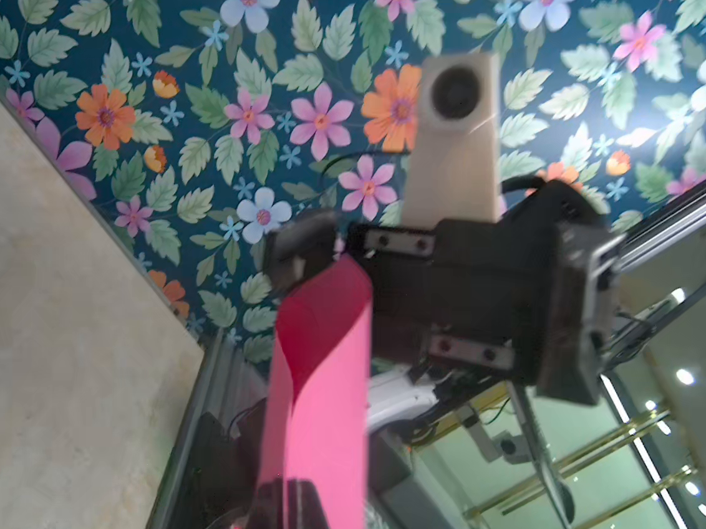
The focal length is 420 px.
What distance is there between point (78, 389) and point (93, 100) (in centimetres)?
44.0

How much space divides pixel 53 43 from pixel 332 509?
28.35 inches

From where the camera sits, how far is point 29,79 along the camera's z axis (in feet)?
1.83

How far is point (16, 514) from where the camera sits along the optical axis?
0.814ft

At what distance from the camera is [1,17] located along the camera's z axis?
529 mm

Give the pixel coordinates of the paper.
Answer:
[321, 379]

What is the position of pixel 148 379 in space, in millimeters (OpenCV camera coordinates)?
(-241, 127, 459)

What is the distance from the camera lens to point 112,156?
61.6cm

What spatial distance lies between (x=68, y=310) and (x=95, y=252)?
0.406 feet

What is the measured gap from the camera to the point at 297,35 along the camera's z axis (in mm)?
609

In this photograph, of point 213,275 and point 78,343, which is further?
point 213,275

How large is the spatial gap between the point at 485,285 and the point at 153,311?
0.49 metres

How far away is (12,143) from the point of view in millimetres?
453

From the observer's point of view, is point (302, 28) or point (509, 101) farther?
point (509, 101)

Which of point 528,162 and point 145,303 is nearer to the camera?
point 145,303

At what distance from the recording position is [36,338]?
13.30 inches

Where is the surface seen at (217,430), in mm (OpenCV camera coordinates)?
(-174, 198, 510)

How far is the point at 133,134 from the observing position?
61.3 centimetres
